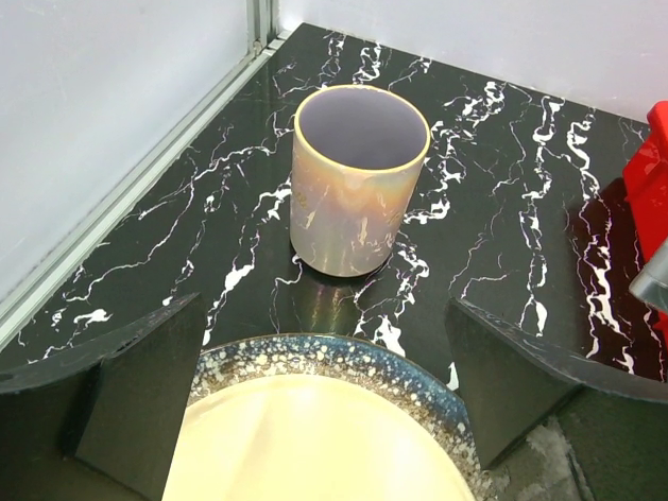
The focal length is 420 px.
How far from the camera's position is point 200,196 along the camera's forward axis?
1.187 ft

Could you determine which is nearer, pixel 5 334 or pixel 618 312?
pixel 5 334

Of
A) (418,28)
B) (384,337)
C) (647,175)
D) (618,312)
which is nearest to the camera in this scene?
(384,337)

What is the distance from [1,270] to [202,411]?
214 mm

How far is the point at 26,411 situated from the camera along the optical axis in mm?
61

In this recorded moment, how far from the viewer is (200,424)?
0.243 m

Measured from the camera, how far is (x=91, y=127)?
1.193ft

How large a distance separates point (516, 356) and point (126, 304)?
278 mm

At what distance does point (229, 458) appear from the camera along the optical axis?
0.235 m

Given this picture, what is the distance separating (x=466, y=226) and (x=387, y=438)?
205 mm

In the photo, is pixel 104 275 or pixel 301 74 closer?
pixel 104 275

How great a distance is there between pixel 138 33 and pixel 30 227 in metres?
0.198

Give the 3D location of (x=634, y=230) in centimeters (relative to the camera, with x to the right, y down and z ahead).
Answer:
(29.0, -1.9, 39.6)

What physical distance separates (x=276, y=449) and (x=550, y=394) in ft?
0.656

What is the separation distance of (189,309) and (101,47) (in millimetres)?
320

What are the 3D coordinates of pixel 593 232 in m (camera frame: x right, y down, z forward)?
(0.245, -0.016, 0.388)

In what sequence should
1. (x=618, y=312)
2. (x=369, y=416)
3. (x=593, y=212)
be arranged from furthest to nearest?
(x=593, y=212) → (x=618, y=312) → (x=369, y=416)

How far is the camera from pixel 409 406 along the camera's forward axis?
0.263 metres

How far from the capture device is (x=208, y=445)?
0.238 metres

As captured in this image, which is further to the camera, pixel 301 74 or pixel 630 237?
pixel 301 74

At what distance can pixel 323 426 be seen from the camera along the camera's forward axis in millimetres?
251

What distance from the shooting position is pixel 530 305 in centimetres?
33.2

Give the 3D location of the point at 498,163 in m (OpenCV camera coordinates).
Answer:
(0.172, -0.091, 0.433)
